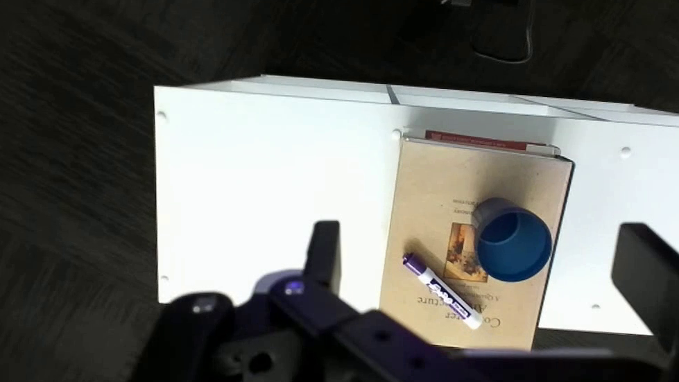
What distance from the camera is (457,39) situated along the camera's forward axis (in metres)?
1.197

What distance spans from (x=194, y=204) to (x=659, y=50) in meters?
1.134

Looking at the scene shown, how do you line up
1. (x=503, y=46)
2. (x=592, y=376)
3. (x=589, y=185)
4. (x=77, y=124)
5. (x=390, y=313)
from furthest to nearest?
(x=77, y=124), (x=503, y=46), (x=589, y=185), (x=390, y=313), (x=592, y=376)

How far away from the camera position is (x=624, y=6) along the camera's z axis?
1150mm

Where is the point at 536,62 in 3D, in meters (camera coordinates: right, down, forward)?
(0.478, -0.314, 1.198)

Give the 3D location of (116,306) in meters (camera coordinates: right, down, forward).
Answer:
(-0.603, 0.315, 1.447)

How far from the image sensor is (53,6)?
1251 millimetres

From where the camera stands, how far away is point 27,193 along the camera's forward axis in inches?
54.28

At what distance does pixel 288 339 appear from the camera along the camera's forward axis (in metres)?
0.112

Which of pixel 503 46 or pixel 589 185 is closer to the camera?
pixel 589 185

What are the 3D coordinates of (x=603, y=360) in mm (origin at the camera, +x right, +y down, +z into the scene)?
(49, 32, 92)

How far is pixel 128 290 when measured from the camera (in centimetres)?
143.1

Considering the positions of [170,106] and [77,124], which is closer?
[170,106]

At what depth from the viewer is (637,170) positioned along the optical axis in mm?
636

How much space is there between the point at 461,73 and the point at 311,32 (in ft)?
1.230

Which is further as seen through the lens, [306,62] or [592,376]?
[306,62]

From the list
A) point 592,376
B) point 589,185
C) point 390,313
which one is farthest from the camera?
point 589,185

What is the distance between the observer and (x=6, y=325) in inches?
58.56

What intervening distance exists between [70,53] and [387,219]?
39.15 inches

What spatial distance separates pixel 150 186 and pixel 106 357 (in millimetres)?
525

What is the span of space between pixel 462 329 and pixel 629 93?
92.0cm

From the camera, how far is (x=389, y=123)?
25.43 inches

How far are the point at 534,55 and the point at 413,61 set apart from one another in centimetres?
29.4
